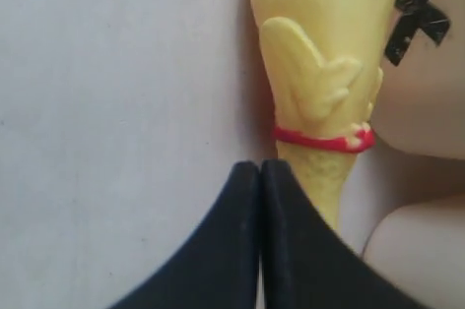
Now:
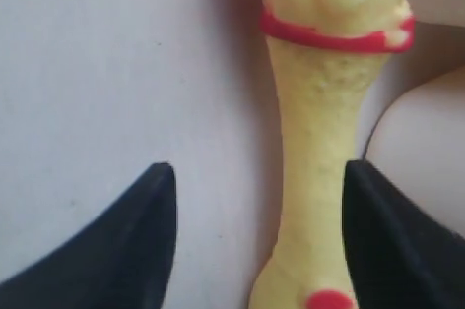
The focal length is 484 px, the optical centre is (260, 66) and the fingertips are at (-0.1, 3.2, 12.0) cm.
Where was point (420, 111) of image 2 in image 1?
[407, 222]
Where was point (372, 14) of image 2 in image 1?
[335, 125]
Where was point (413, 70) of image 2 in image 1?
[403, 193]
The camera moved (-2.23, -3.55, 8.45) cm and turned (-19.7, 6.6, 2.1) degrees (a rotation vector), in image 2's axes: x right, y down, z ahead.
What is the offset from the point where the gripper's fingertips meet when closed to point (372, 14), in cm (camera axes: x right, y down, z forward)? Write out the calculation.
Match in image 1: (335, 125)
Lens distortion: small
With the camera's turn undone = (335, 125) rotated by (19.7, -6.6, -2.1) degrees = (278, -45)
Disparity in x = 278 − 372 = -94 px
Pixels from centre = 278 − 260 = 18 px
Depth = (focal length × move right − pixels from centre × move ahead) / disparity = (484 × (-2.23) − 18 × 8.45) / (-94) = (-1079.32 − 152.1) / (-94) = -1231.42 / (-94) = 13.1 cm
Right of the camera = (x − centre x) × depth / focal length = (372 − 260) × 13.1 / 484 = 3.0 cm
Down from the camera = (y − centre y) × depth / focal length = (14 − 66) × 13.1 / 484 = -1.4 cm
From the fingertips = (right, down, depth) − fingertips = (3.0, -1.4, 13.1) − (-0.1, 3.2, 12.0) = (3.1, -4.6, 1.1) cm
Is that point where the fingertips would close? no
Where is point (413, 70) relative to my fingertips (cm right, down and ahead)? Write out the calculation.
Match in image 1: (403, 193)
Lens distortion: small
With the camera's turn undone = (403, 193) rotated by (19.7, -6.6, -2.1) degrees = (342, 18)
Disparity in x = 342 − 413 = -71 px
Pixels from centre = 342 − 260 = 82 px
Depth = (focal length × move right − pixels from centre × move ahead) / disparity = (484 × (-2.23) − 82 × 8.45) / (-71) = (-1079.32 − 692.9) / (-71) = -1772.22 / (-71) = 25.0 cm
Right of the camera = (x − centre x) × depth / focal length = (413 − 260) × 25.0 / 484 = 7.9 cm
Down from the camera = (y − centre y) × depth / focal length = (70 − 66) × 25.0 / 484 = 0.2 cm
From the fingertips = (right, down, depth) − fingertips = (7.9, 0.2, 25.0) − (-0.1, 3.2, 12.0) = (8.0, -3.0, 13.0) cm
Is that point where the fingertips would close? no
